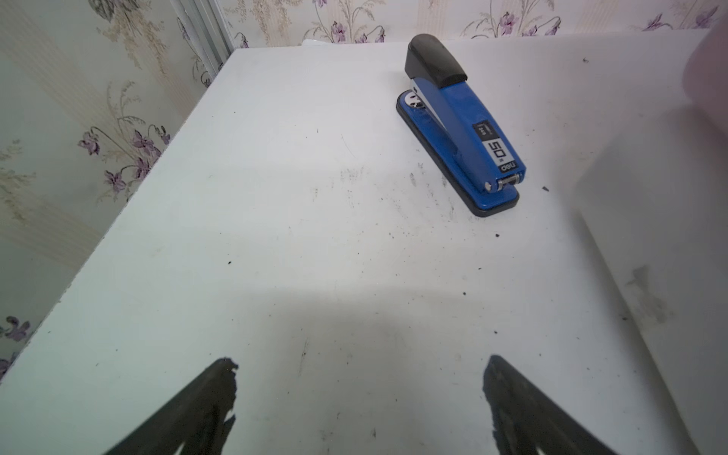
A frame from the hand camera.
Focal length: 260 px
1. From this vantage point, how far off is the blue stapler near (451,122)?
19.1 cm.
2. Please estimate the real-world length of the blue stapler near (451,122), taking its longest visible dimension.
About 14.7 cm.
